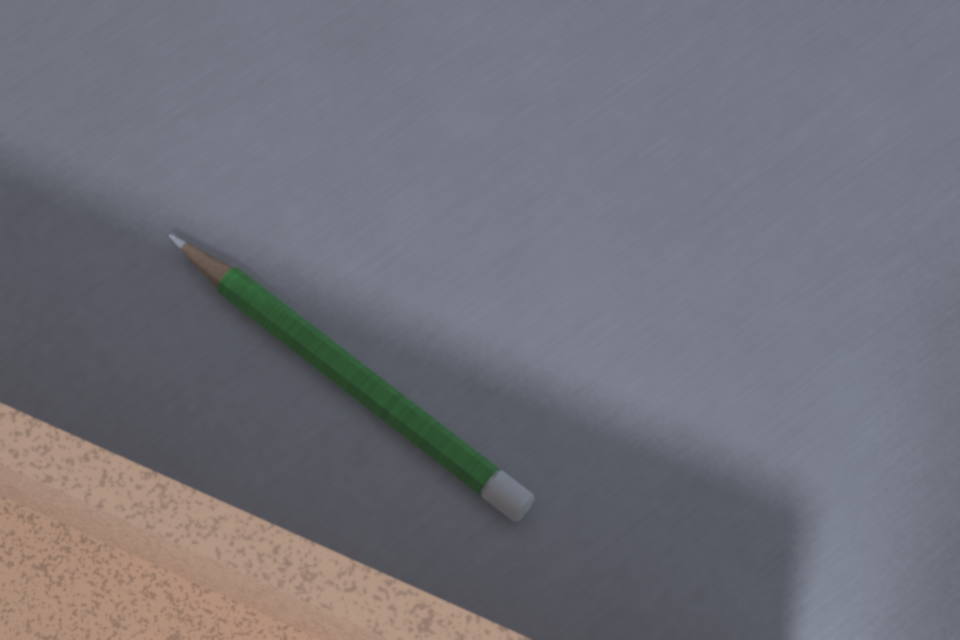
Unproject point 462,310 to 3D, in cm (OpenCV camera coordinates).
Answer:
(-0.5, -0.3, 57.7)

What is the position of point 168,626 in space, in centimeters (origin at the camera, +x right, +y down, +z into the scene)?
(-9.1, 9.0, 54.9)

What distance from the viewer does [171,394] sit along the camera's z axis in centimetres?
57.1

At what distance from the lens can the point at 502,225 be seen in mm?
584

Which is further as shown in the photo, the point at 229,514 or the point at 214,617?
the point at 214,617

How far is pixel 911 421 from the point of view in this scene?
56.6 cm

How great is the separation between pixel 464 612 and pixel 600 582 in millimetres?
128

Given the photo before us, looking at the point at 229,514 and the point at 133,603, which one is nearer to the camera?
the point at 229,514

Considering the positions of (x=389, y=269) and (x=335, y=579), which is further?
(x=389, y=269)

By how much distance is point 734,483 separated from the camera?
1.843 feet

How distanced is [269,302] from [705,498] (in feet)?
0.473

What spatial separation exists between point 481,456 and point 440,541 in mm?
28

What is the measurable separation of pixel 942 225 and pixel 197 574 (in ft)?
0.828

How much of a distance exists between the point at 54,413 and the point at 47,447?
0.128 m

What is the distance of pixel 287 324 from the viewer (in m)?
0.567

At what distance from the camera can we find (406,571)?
55.6 centimetres

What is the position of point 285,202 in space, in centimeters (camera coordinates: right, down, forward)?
(-6.1, -3.7, 58.7)

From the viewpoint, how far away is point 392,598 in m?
0.434

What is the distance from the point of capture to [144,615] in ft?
1.805

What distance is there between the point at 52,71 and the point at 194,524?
217mm

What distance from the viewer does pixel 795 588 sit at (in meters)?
0.553
